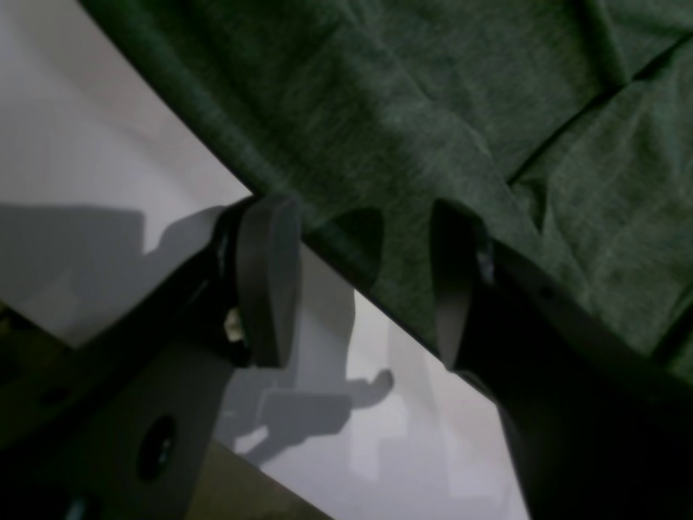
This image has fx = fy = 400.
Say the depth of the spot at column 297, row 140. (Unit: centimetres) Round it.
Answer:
About 13 centimetres from the camera.
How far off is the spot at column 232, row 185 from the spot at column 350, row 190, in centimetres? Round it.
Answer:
Looks like 4 centimetres.
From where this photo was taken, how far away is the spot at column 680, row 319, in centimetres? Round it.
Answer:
Depth: 19 centimetres.
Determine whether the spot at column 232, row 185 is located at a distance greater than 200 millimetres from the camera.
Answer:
No.
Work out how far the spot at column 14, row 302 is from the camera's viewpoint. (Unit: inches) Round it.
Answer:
Somewhere near 5 inches.
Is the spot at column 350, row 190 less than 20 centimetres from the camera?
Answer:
Yes.
